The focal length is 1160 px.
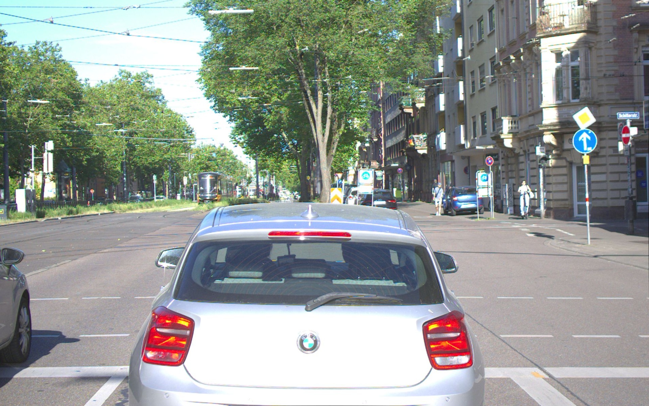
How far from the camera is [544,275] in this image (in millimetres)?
19954

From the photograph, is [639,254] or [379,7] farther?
[379,7]

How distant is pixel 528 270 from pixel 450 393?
1608cm

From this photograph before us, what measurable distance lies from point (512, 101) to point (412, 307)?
5723 centimetres

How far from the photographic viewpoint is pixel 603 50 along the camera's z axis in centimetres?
4774

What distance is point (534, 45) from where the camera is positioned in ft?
172

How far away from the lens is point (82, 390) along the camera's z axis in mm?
8701

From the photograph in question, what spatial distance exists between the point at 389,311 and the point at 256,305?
0.60 m

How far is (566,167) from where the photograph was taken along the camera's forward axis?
4935 cm

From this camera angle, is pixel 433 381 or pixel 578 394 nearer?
pixel 433 381

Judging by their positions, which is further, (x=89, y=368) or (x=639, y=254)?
(x=639, y=254)

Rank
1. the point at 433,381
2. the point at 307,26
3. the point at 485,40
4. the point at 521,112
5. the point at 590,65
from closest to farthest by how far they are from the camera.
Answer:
1. the point at 433,381
2. the point at 590,65
3. the point at 521,112
4. the point at 307,26
5. the point at 485,40

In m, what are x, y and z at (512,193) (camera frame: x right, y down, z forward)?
(10.16, -0.29, 61.81)

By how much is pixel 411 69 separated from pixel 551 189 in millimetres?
14895

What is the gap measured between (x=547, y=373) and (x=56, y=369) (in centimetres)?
406

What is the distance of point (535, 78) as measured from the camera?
55.6 m

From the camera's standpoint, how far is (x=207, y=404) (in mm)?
4999

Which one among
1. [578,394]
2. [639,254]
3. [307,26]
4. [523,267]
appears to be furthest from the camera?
[307,26]

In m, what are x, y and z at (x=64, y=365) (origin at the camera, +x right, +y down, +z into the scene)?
(-2.19, 1.40, 9.83)

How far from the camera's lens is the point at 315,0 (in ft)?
194

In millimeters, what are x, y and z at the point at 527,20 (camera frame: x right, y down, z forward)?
(10074, -8713, 56829)

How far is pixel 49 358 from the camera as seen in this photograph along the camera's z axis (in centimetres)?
1035

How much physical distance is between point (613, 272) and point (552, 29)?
29.3 metres
